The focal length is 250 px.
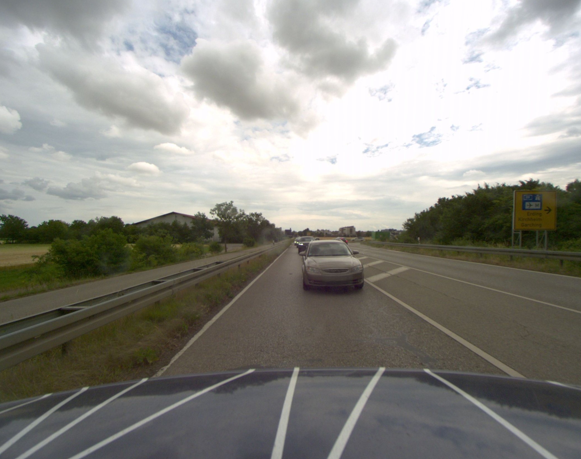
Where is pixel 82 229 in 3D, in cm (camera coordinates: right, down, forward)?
(-5665, 20, 7065)

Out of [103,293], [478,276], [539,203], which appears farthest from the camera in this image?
[539,203]

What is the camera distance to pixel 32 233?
71.5m

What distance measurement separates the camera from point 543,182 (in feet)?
83.6

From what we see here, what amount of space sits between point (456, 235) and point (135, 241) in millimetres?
28751

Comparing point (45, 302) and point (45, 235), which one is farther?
point (45, 235)

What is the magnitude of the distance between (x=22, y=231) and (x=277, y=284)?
9410 centimetres

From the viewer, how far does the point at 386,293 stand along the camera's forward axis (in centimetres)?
697

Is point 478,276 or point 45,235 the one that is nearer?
point 478,276

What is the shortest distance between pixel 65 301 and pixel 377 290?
912 cm

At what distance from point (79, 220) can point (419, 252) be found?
283 feet

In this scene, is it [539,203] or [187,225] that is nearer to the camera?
[539,203]

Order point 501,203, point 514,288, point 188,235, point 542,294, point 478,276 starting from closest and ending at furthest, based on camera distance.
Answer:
point 542,294 → point 514,288 → point 478,276 → point 501,203 → point 188,235

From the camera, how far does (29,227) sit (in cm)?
7457

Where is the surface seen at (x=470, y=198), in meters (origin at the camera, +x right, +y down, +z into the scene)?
(18.69, -3.12, 25.76)

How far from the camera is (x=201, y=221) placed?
7046 cm

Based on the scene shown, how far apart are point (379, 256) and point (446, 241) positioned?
1432 centimetres

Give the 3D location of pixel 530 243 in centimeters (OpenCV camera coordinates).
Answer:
(1853, 110, 1896)

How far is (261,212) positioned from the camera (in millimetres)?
68424

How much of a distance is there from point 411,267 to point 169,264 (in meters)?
15.2

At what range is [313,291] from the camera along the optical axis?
7582 mm

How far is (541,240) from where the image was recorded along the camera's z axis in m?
19.1

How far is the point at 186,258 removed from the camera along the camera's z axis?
20.8 metres
